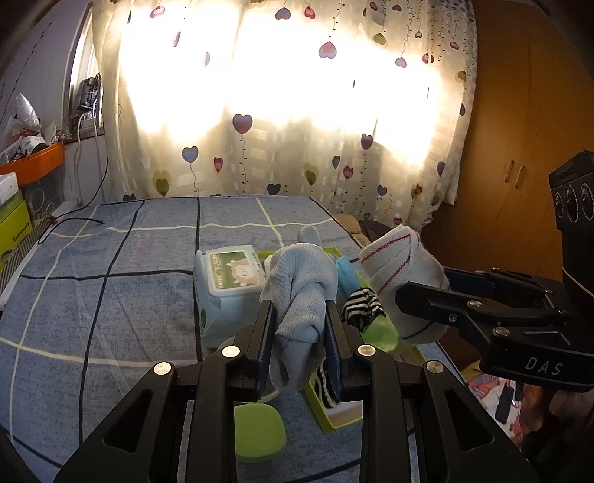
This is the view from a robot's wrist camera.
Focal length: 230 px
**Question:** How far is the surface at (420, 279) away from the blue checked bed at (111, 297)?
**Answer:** about 381 mm

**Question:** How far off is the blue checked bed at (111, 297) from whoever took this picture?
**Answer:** about 257 mm

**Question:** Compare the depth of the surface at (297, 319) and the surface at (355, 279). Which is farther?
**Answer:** the surface at (355, 279)

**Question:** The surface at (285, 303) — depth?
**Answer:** about 111 mm

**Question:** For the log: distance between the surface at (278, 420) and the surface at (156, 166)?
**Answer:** about 639 mm

